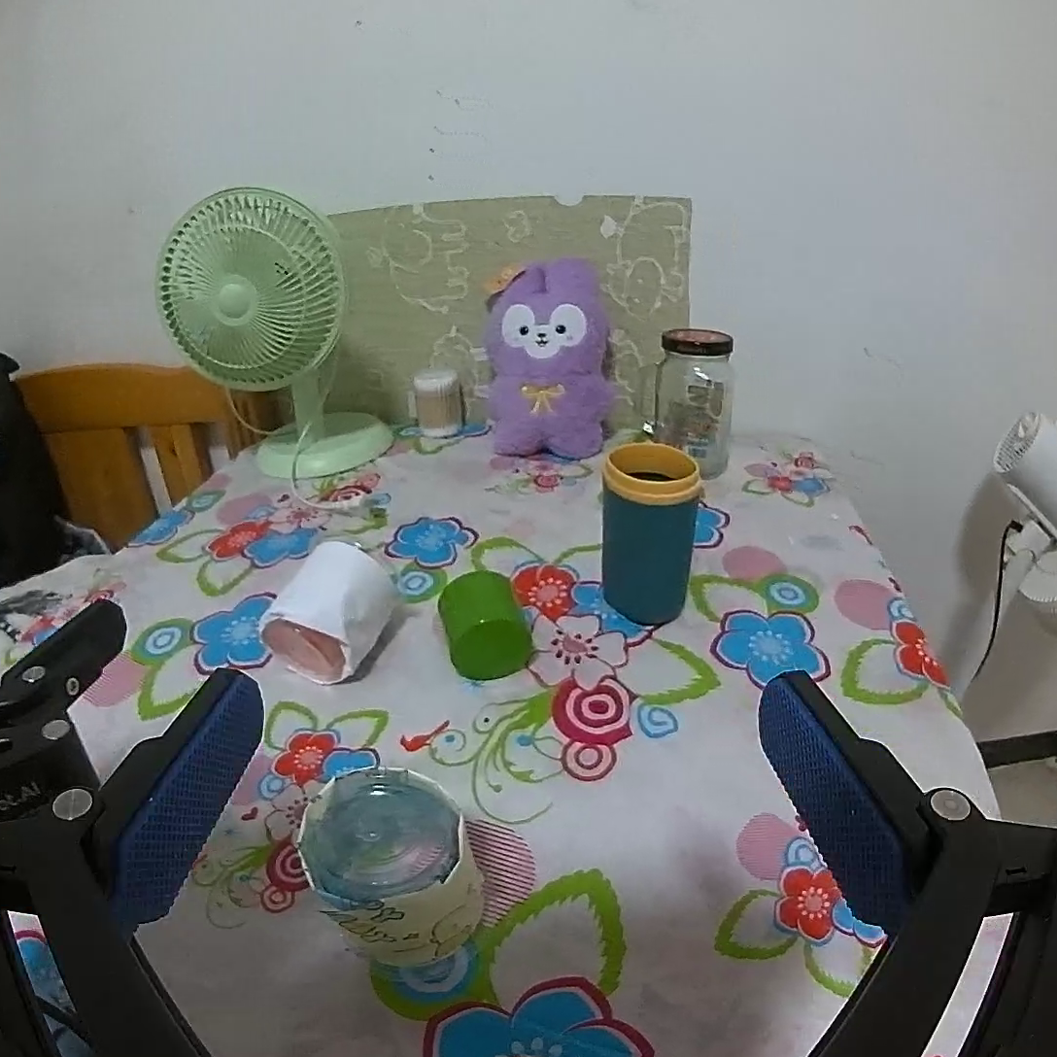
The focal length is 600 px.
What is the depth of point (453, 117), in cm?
59.2
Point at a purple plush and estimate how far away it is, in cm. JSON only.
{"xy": [549, 377], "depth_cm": 61.6}
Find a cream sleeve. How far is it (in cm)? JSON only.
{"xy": [414, 927], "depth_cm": 17.2}
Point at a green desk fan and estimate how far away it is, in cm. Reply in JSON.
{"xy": [257, 328], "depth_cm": 53.2}
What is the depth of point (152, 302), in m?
0.76
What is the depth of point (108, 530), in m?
0.95
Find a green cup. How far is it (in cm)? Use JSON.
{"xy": [483, 625], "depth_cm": 33.2}
